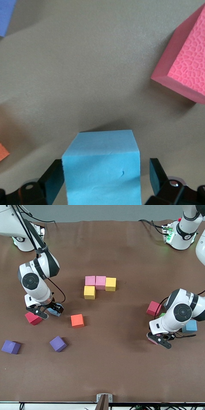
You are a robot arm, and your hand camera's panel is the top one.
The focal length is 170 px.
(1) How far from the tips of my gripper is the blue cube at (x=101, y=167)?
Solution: 1.4 in.
